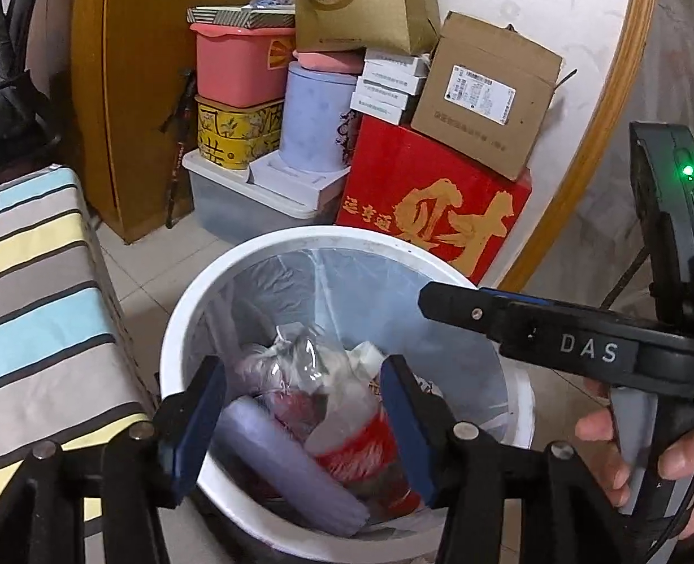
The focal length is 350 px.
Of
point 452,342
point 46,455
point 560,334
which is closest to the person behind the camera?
point 46,455

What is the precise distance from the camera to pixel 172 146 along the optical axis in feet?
2.657

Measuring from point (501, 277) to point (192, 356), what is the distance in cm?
89.3

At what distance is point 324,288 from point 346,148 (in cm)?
58.7

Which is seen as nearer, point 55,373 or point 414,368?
point 55,373

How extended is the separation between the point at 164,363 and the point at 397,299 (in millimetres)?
201

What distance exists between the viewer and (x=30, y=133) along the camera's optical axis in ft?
1.619

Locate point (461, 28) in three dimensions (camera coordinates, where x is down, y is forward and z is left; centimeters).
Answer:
(-45.5, 48.7, -22.7)

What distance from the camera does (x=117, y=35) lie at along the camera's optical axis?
0.470 m

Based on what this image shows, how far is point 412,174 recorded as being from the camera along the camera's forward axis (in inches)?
27.93

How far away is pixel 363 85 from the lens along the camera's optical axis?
63.5 centimetres

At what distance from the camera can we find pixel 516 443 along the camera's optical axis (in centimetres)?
17.8

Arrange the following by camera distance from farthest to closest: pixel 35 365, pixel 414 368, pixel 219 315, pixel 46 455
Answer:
pixel 414 368, pixel 219 315, pixel 35 365, pixel 46 455

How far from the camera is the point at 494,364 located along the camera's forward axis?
23.9cm

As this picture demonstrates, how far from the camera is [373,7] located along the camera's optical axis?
483 millimetres

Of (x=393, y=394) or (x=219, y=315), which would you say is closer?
(x=393, y=394)

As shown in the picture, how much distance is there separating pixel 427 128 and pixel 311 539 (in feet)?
2.222

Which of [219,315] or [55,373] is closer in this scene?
[55,373]

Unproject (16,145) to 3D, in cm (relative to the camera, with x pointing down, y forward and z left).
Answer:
(-31.1, 46.7, 73.0)

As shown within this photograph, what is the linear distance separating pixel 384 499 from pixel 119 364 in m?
0.186

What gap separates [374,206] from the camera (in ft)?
2.630

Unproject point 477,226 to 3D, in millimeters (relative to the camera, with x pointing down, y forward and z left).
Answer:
(-117, 709, -284)

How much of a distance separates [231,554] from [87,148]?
3.098 feet
